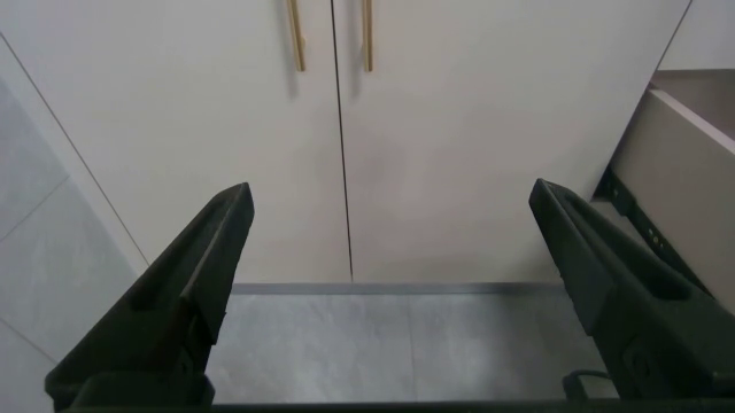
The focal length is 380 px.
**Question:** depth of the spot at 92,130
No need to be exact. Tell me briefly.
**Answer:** Its depth is about 55 cm.

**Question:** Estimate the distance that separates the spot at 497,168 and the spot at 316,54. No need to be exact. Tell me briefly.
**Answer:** Straight line: 32 cm.

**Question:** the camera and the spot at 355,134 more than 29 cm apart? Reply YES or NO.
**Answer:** YES

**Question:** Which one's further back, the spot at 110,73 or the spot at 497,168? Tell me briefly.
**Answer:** The spot at 497,168 is the more distant one.

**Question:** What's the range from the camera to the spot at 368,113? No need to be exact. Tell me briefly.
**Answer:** The camera is 53 cm from the spot at 368,113.

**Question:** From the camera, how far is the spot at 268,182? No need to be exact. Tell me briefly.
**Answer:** Roughly 62 cm from the viewpoint.

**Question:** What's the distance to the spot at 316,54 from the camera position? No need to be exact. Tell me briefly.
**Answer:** The camera is 47 cm from the spot at 316,54.

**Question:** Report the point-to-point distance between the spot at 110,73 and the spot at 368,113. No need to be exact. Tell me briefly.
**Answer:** They're about 35 cm apart.

